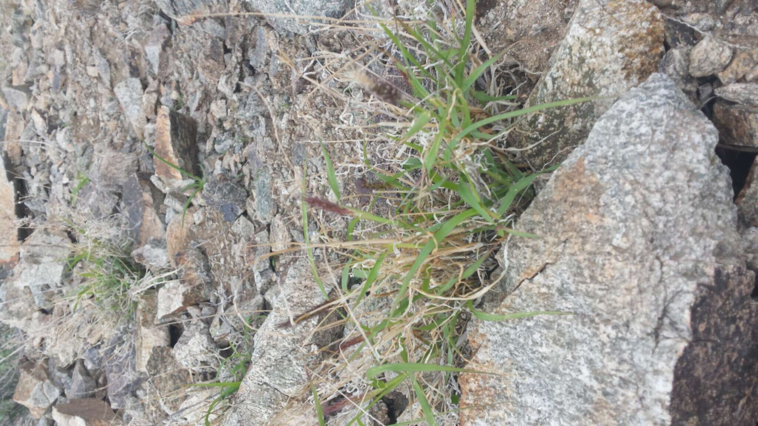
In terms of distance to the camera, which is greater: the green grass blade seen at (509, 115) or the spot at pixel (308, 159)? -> the spot at pixel (308, 159)
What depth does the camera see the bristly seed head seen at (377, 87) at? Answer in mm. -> 560 mm
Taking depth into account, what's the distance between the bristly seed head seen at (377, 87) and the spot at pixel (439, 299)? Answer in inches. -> 10.8 in
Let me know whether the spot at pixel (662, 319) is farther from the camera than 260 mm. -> yes
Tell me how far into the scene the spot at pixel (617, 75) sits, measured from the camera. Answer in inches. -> 25.0 in
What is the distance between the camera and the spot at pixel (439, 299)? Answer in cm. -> 70.4 cm
